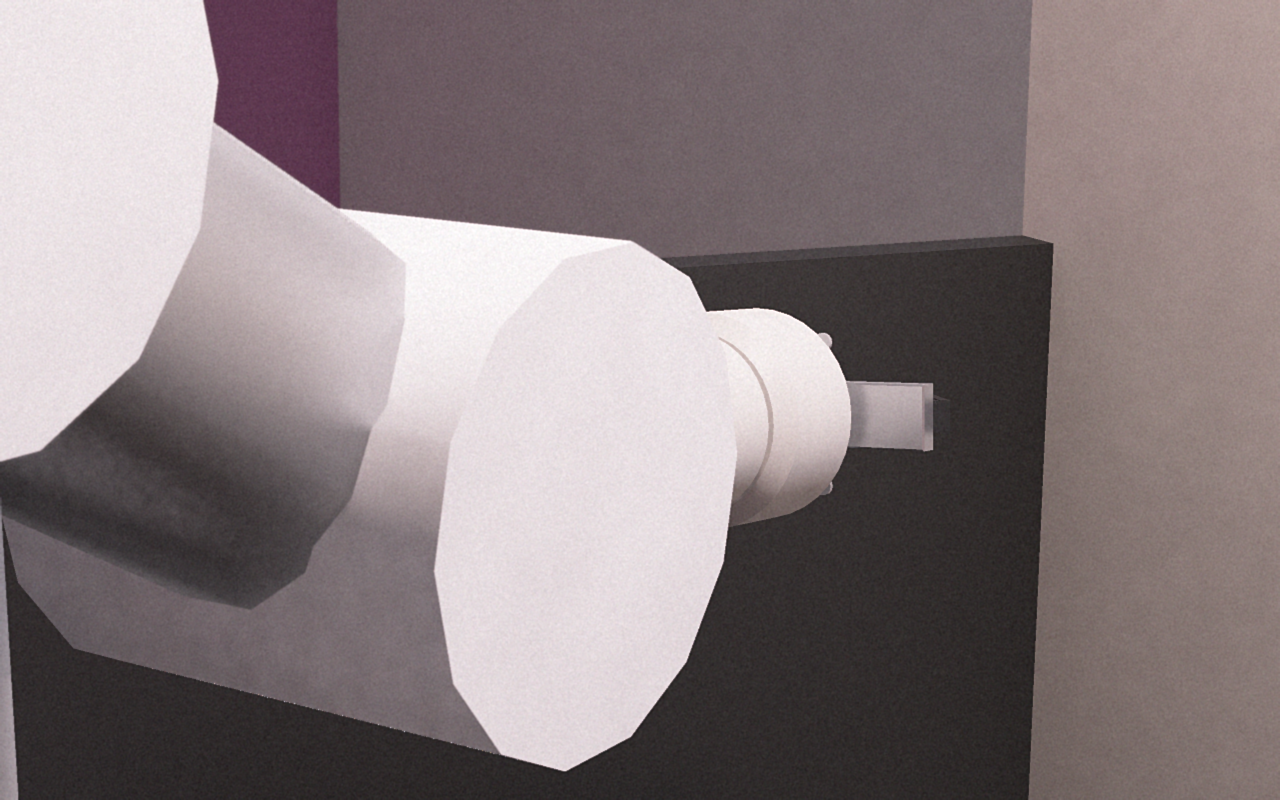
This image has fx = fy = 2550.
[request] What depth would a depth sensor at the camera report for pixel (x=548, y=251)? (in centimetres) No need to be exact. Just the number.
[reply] 50
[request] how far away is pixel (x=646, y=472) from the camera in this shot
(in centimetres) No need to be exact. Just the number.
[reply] 53
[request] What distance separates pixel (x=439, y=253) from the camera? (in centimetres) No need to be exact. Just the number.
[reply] 51
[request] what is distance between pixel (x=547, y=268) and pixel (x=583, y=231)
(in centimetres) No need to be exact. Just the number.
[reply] 366
